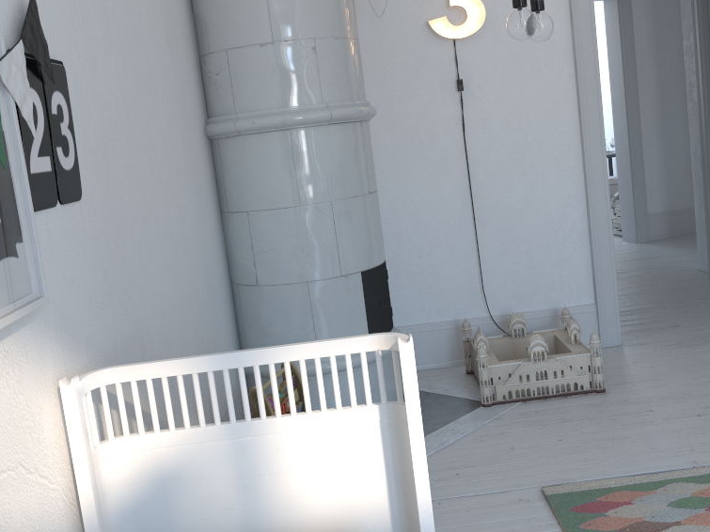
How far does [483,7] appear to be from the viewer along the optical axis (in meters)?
3.90

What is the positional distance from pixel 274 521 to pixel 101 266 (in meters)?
0.71

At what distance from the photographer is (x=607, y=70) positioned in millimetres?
8533

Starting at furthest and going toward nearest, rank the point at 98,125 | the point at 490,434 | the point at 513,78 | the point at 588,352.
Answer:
1. the point at 513,78
2. the point at 588,352
3. the point at 490,434
4. the point at 98,125

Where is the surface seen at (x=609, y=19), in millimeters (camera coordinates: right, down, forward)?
(2129, -2062, 6842)

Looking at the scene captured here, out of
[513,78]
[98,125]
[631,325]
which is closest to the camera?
[98,125]

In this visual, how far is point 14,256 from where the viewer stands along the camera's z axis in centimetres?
143

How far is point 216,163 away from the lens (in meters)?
3.59

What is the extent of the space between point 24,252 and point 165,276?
109cm

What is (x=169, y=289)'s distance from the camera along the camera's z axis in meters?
2.60

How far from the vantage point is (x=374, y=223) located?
3.64m

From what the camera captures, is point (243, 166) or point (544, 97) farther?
point (544, 97)

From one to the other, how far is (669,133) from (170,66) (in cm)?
523

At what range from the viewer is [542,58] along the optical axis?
3987 mm

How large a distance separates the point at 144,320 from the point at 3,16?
947mm

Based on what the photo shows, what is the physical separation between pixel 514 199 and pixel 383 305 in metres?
0.93

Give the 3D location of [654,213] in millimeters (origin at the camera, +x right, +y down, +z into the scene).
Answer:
(2555, -445, 7037)

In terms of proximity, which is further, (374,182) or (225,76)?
(374,182)

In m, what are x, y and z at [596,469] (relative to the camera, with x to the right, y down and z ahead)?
(0.82, 0.69, 2.81)

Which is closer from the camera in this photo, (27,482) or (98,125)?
(27,482)

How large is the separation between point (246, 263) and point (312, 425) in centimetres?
190

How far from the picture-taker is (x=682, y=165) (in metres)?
7.07

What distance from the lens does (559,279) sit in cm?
416
